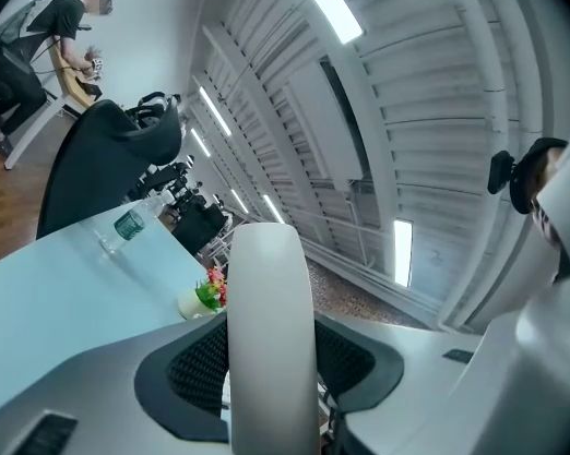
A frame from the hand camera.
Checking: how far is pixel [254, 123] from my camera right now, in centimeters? 323.9 cm
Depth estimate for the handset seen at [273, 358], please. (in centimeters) 7.4 cm
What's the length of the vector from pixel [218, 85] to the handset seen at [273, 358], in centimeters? 467.4 cm
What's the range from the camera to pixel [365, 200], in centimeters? 242.3 cm
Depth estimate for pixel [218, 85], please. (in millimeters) 2949 mm
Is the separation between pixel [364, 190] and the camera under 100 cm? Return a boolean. false
